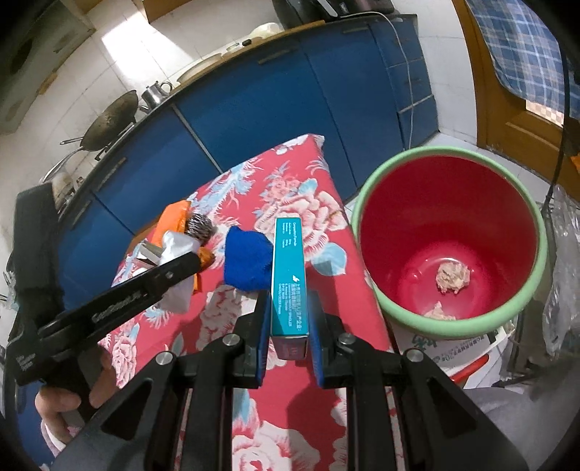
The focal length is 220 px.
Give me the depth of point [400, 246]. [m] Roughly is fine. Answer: 0.37m
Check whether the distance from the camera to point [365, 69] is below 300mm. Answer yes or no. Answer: No
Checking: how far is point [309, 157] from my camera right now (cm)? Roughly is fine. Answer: 34cm
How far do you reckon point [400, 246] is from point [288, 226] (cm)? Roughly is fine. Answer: 30cm
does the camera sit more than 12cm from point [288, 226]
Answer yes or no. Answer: Yes
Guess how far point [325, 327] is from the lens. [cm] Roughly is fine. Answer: 8cm
